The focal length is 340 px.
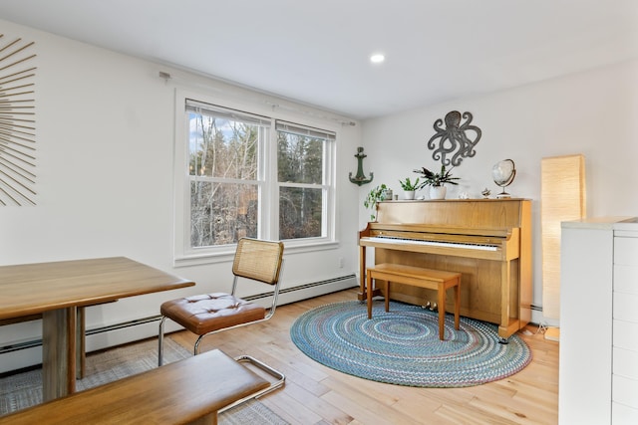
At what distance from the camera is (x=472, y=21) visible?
80.7 inches

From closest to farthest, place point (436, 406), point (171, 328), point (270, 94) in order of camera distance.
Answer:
point (436, 406) → point (171, 328) → point (270, 94)

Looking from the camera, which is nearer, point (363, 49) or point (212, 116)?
point (363, 49)

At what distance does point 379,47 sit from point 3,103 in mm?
2424

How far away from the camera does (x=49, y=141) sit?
7.46 feet

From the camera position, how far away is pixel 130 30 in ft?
7.27

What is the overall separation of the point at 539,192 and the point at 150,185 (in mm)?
3272

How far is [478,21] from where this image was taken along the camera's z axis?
80.6 inches

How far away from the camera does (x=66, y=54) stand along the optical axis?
2.33m

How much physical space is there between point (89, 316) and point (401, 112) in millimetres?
3565

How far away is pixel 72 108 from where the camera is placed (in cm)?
236

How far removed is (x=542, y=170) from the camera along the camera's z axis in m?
2.84

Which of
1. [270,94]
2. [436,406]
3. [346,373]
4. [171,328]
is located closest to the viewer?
[436,406]

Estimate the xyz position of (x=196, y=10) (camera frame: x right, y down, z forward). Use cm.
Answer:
(-70, -117, 198)

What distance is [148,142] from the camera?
269 centimetres

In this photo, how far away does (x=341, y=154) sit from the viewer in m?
4.21

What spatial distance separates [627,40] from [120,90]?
3.53 metres

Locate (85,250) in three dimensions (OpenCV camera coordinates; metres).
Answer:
(-1.63, 0.26, 2.40)

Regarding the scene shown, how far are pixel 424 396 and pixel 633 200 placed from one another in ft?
7.18

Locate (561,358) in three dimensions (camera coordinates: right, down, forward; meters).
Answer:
(0.94, 0.57, 1.33)

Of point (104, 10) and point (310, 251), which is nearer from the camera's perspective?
point (104, 10)

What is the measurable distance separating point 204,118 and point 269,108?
26.4 inches

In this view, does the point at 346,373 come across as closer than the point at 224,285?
Yes
